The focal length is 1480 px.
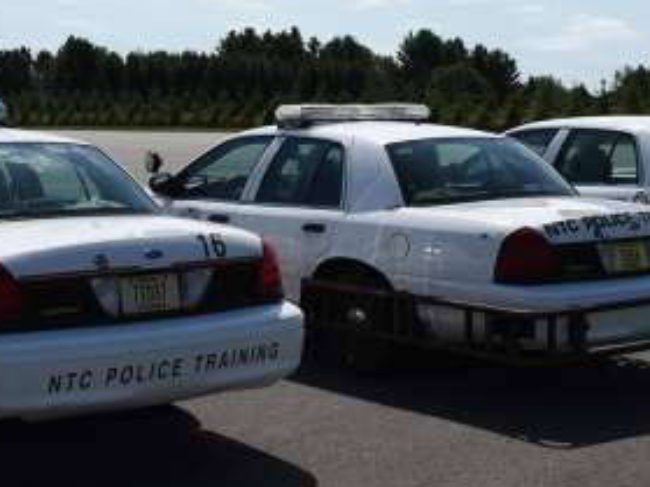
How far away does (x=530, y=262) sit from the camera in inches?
296

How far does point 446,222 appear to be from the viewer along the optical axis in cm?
788

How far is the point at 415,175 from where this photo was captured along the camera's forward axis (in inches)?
331

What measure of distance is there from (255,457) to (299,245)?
7.55ft

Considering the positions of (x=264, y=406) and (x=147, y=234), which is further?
(x=264, y=406)

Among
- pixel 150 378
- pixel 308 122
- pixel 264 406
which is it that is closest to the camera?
pixel 150 378

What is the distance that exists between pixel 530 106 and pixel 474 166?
5275cm

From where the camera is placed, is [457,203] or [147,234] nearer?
[147,234]

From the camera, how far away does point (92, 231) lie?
6.25m

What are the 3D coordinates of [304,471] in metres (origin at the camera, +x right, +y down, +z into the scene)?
(-0.09, 0.98, 6.34)

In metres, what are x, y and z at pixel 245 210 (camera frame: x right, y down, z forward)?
(-0.49, -0.20, 9.09)

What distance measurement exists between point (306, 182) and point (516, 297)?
181 centimetres

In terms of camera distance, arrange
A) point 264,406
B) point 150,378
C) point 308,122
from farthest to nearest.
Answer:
1. point 308,122
2. point 264,406
3. point 150,378

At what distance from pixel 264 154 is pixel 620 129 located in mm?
2886

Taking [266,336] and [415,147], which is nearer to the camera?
[266,336]

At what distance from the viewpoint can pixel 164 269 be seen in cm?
618

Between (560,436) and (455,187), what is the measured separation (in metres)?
1.91

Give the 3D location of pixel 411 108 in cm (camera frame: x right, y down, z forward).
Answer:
(58, -92, 1012)

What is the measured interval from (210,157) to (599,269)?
300 cm

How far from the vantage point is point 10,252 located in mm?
5839

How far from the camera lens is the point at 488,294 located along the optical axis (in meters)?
7.57

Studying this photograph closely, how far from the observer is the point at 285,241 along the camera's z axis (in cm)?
876

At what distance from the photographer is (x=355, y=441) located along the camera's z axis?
690cm
